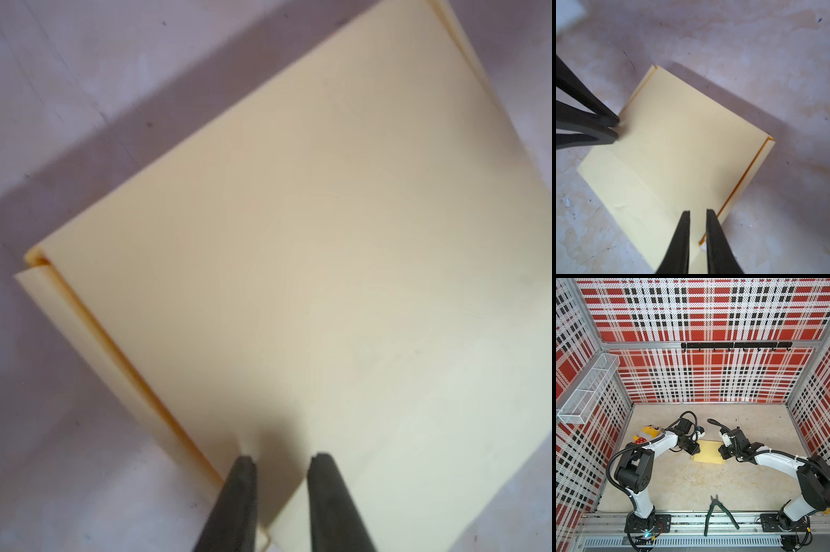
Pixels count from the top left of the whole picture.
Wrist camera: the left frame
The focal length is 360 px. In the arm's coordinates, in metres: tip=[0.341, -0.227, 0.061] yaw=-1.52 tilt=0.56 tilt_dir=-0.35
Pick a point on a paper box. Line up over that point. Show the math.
Paper box: at (346, 289)
Spot straight below the gripper: (276, 470)
Offset right in the image ≈ 0.021 m
Offset up in the image ≈ 0.047 m
Image right, in the arm's axes = (cos(yaw), sin(yaw)) = (cos(-1.52), sin(-1.52)) = (0.051, -0.999)
Image up, in the arm's axes = (-sin(yaw), cos(yaw)) = (0.999, 0.051)
Move = offset right × image right + offset up × image up = 0.021 × (0.051, -0.999) + 0.047 × (0.999, 0.051) = (0.048, -0.019) m
Target = tip + move = (0.341, -0.227) + (0.048, -0.019) = (0.389, -0.246) m
Distance to move = √(0.048² + (-0.019)²) = 0.052 m
Lined up before moving (within 0.02 m)? 0.052 ≥ 0.02, so no
